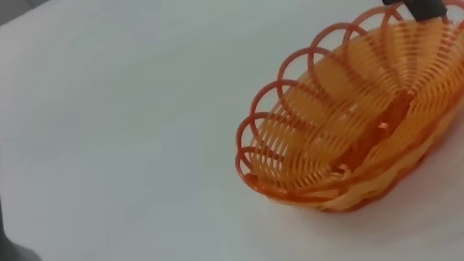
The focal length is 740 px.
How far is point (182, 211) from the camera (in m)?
0.519
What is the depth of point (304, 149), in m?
0.495
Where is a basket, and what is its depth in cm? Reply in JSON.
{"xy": [351, 126], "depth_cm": 49.6}
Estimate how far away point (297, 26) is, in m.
0.626
